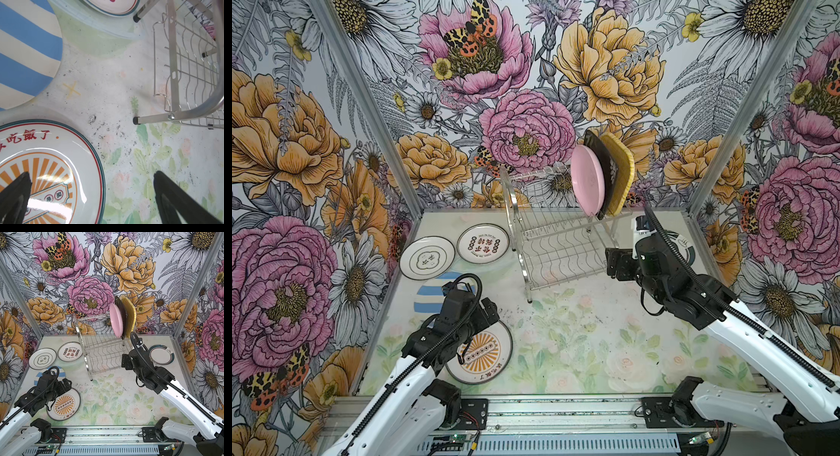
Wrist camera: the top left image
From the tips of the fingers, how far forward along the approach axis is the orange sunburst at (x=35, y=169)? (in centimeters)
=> Roughly 5.8 centimeters.
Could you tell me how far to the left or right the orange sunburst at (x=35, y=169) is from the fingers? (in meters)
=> Left: 0.081 meters.
